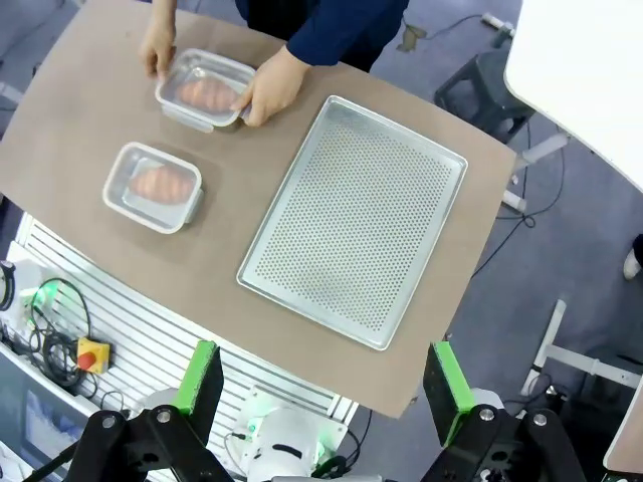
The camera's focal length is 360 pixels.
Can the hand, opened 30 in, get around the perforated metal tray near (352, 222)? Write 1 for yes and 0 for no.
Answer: 1
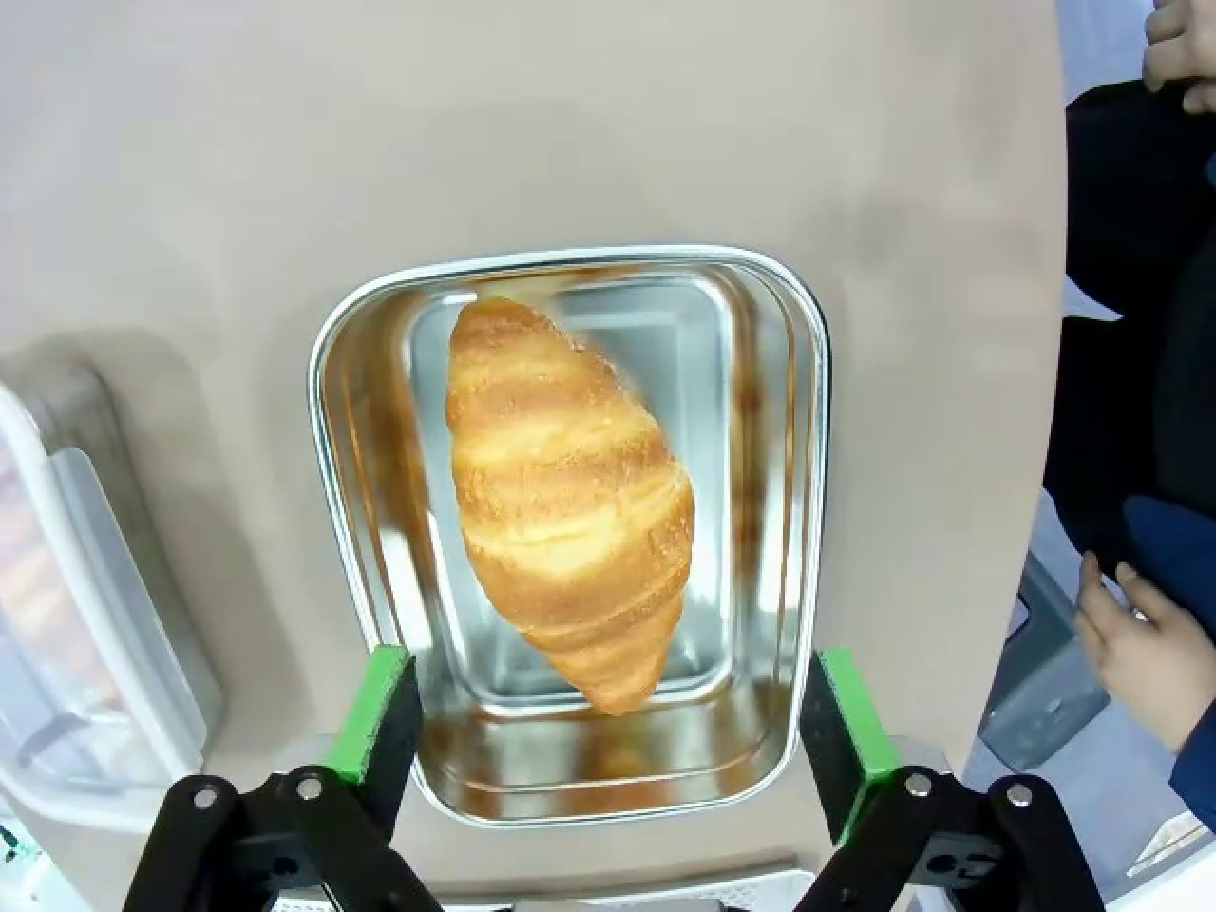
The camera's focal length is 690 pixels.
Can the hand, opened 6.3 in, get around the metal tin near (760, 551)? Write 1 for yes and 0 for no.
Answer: 1
